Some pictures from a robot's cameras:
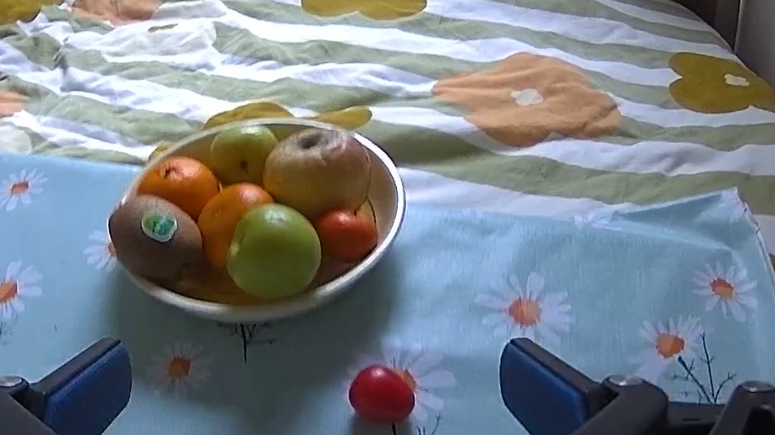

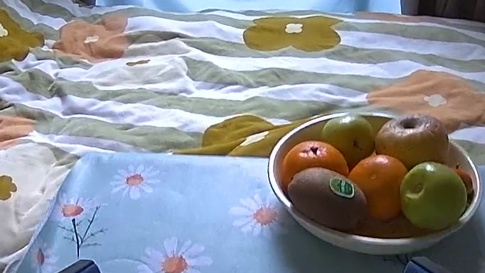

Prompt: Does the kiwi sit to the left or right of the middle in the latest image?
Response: right

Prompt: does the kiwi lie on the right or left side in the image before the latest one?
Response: left

